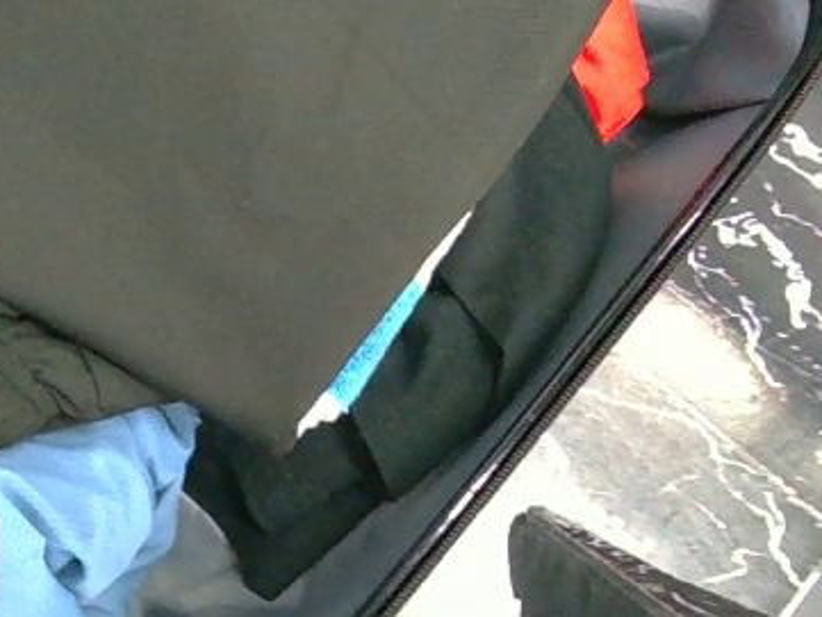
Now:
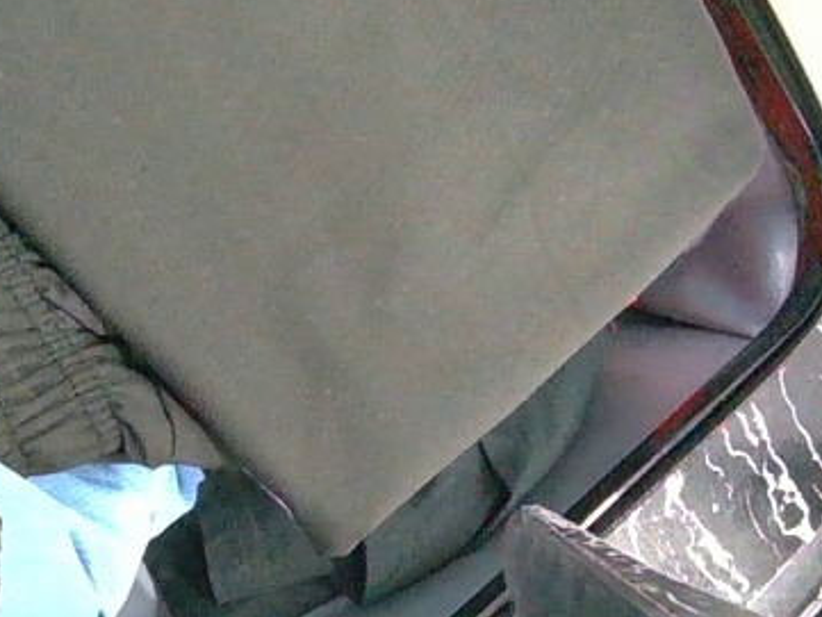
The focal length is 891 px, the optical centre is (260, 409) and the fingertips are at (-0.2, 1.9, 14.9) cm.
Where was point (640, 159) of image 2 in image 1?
out of view
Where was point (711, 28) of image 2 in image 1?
out of view
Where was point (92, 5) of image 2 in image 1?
out of view
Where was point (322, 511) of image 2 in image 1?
[246, 418]
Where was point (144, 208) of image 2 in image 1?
[13, 193]
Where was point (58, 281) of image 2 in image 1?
out of view
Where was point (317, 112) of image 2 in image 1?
[140, 50]
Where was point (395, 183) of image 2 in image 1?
[231, 87]
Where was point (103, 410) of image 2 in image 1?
[27, 379]
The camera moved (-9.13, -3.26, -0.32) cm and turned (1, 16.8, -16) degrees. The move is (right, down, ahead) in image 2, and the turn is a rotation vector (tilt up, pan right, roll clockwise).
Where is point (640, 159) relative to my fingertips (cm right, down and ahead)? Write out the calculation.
In image 1: out of view, so can't triangulate
Depth by eye ≈ 26.3 cm
Right of the camera = (x - centre x) × depth / focal length = (640 - 260) × 26.3 / 891 = 11.2 cm
Down from the camera = (y - centre y) × depth / focal length = (159 - 409) × 26.3 / 891 = -7.4 cm
From the fingertips = (right, down, depth) - fingertips = (11.2, -7.4, 26.3) - (-0.2, 1.9, 14.9) = (11.4, -9.3, 11.4) cm
Between the fingers? no
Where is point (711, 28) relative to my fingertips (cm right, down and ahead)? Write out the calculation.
In image 1: out of view, so can't triangulate
Depth by eye ≈ 28.6 cm
Right of the camera ≈ 14.7 cm
Down from the camera ≈ -12.4 cm
From the fingertips = (right, down, depth) - fingertips = (14.7, -12.4, 28.6) - (-0.2, 1.9, 14.9) = (14.9, -14.3, 13.7) cm
Between the fingers? no
